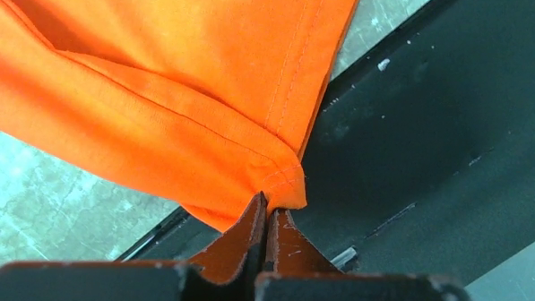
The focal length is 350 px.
Is the orange cloth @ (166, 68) on the gripper's line, within 3 centimetres?
Answer:
no
Work out how far the orange cloth is from the camera's viewpoint. Use a full sentence.
Answer:
From the lens, the orange cloth is about 14.7 centimetres away.
